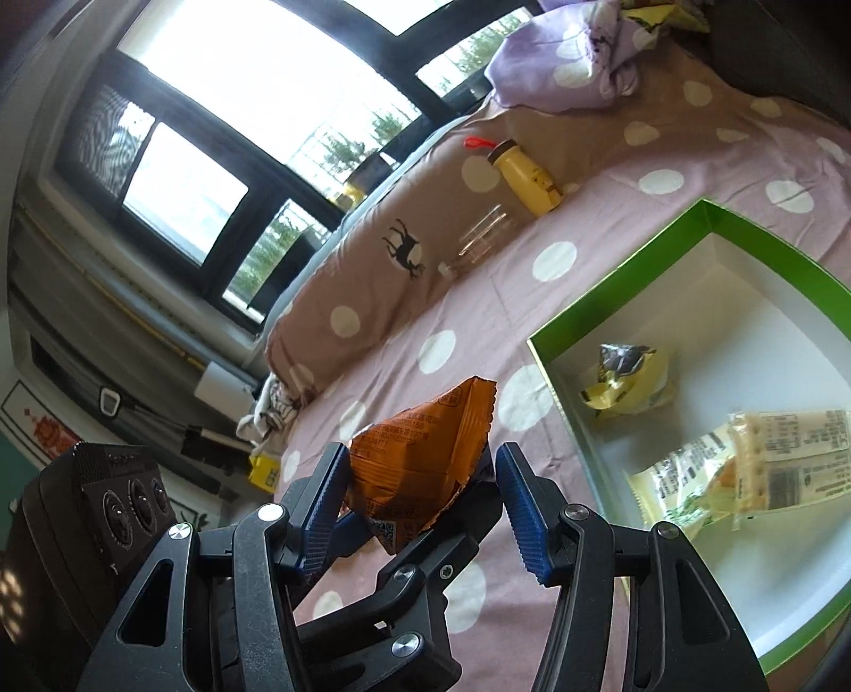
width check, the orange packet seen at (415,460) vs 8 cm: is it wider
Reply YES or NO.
NO
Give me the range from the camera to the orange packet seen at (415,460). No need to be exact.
10 cm
